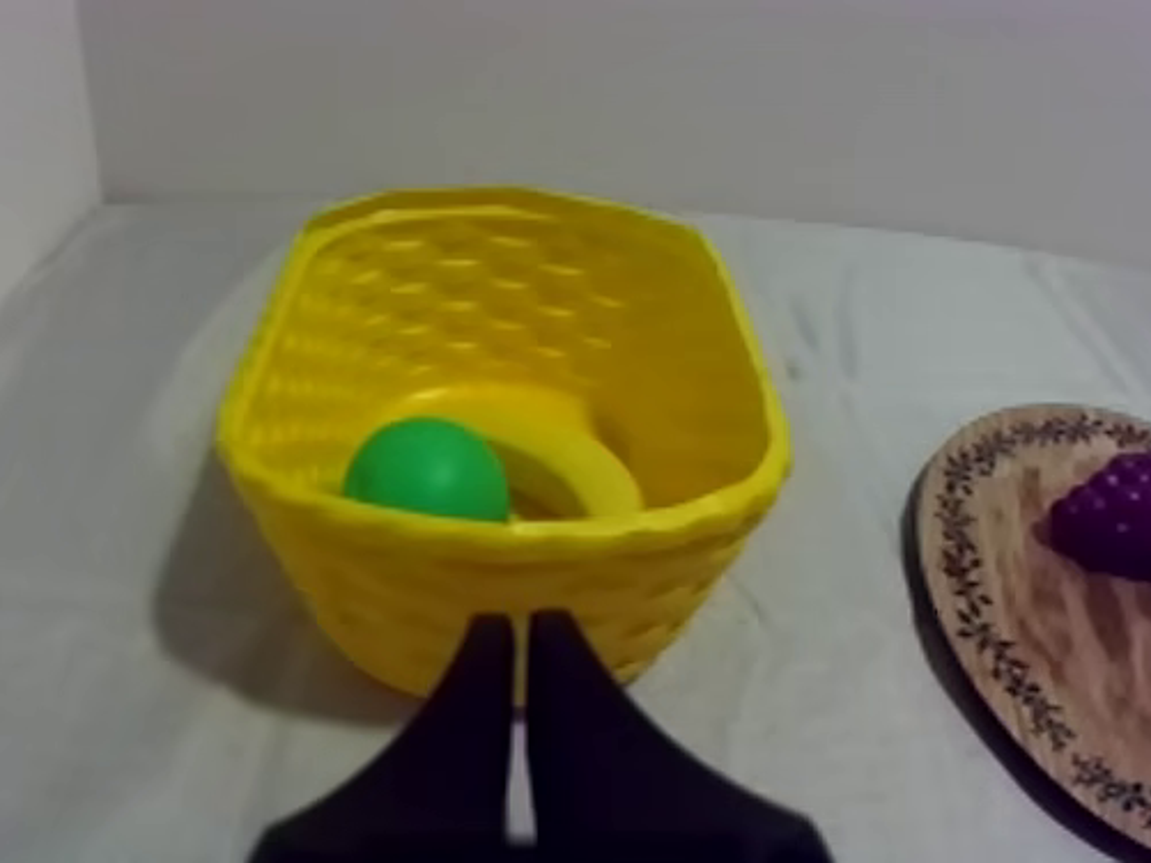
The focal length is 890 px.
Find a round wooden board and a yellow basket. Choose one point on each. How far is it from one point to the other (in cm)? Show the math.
Round wooden board: at (1119, 666), depth ≈ 30.8 cm
Yellow basket: at (456, 285), depth ≈ 43.5 cm
Difference in the image plane ≈ 34.0 cm
Depth difference = 43.5 - 30.8 = 12.7 cm
Distance = √(difference in the image plane² + depth difference²) = √(34.0² + 12.7²) = 36.3 cm
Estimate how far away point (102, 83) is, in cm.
61.2
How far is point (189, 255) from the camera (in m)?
0.602
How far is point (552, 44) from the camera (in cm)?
58.9
